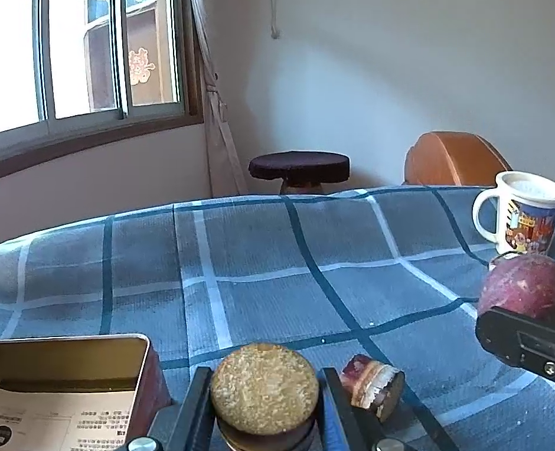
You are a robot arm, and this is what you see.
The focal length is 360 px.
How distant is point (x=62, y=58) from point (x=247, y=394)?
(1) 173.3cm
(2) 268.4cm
1
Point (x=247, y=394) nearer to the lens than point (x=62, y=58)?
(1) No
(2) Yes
2
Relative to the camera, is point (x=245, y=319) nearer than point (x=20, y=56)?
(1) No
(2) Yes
2
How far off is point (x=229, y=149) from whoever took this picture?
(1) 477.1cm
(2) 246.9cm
2
